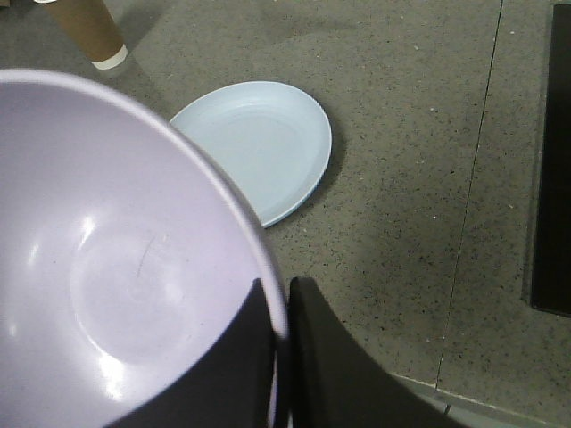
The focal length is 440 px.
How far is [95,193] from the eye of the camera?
15.2 cm

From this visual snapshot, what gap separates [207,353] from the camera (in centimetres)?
8.0

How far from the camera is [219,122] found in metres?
0.56

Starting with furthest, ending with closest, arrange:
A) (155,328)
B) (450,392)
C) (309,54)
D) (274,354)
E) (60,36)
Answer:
(60,36) → (309,54) → (450,392) → (155,328) → (274,354)

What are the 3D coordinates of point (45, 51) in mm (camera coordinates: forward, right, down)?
(778, -423, -260)

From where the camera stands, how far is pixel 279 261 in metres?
0.44

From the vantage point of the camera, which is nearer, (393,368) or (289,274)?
(393,368)

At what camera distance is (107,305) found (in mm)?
158

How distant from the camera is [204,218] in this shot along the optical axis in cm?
13.9

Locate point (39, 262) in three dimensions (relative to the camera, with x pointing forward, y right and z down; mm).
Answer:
(159, -89, 23)

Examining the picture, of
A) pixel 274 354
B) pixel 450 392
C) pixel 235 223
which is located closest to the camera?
pixel 274 354

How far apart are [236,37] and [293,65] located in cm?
12.4

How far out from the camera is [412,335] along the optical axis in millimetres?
376

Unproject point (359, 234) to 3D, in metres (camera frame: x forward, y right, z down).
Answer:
(0.438, 0.072, 0.034)

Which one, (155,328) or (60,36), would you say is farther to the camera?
(60,36)

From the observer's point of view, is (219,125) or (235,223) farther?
(219,125)

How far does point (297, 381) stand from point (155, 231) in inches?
3.20

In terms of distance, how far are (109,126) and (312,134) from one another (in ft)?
1.28

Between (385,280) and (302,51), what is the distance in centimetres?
35.7

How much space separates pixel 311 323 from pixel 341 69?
0.53m

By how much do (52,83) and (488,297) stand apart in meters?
0.37

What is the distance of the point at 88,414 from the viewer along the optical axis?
14.9cm

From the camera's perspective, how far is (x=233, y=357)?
3.07 inches
